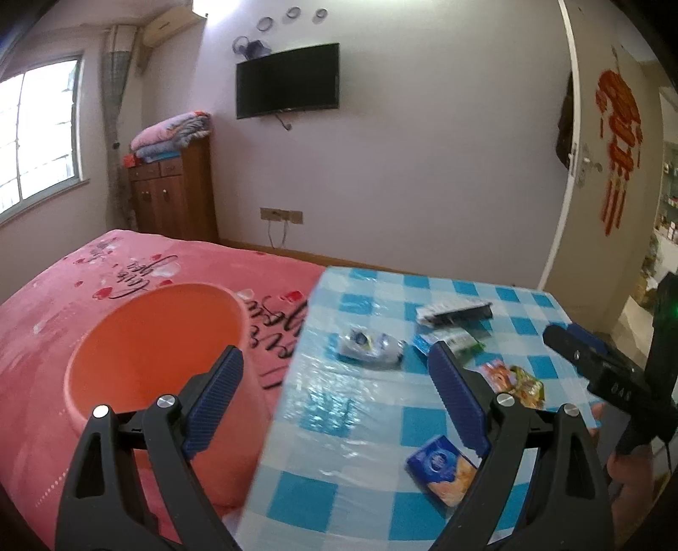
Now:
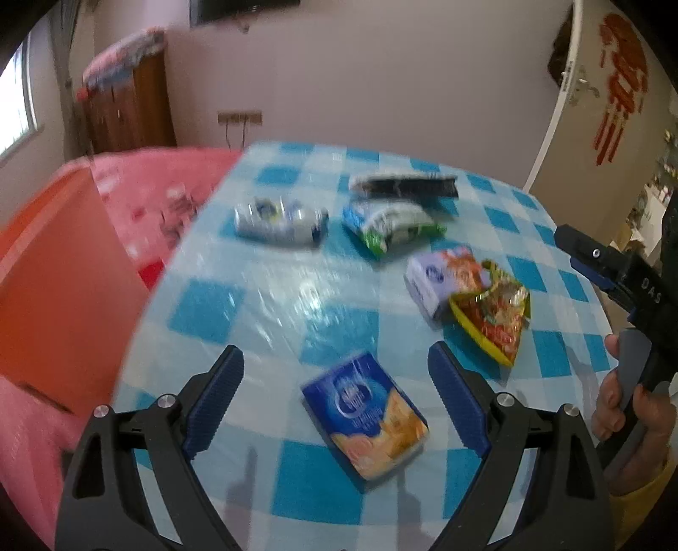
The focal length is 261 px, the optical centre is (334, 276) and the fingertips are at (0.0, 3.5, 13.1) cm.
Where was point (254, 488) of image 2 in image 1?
[376, 524]
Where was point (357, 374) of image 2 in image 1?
[438, 448]
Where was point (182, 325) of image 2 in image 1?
[310, 424]
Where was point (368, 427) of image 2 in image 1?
[448, 476]
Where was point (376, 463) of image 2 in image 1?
[455, 496]
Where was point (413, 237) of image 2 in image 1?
[463, 355]
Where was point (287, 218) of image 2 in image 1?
[377, 346]
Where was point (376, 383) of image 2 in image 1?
[449, 452]
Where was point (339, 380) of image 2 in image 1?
[429, 452]
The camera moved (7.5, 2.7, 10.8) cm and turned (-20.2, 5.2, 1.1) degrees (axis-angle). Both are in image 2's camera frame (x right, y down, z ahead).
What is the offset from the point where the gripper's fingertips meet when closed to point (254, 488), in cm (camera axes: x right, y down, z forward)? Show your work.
Match in image 1: (376, 524)
Lens distortion: too large to triangulate
Depth: about 11.6 cm
Right of the camera: about -5.0 cm
Down from the camera: about 13.1 cm
From the fingertips = (right, down, depth) - fingertips = (-5.0, 13.1, 11.6) - (0.0, 3.5, 13.1) = (-5.0, 9.6, -1.5) cm
Between the fingers? no
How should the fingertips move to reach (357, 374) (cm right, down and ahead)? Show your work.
Match in image 1: (438, 448)
Lens distortion: too large to triangulate
Depth: about 16.3 cm
Right of the camera: about 1.5 cm
Down from the camera: about 6.4 cm
From the fingertips = (right, down, depth) - fingertips = (1.5, 6.4, 16.3) - (0.0, 3.5, 13.1) = (1.5, 2.9, 3.2) cm
Between the fingers? no
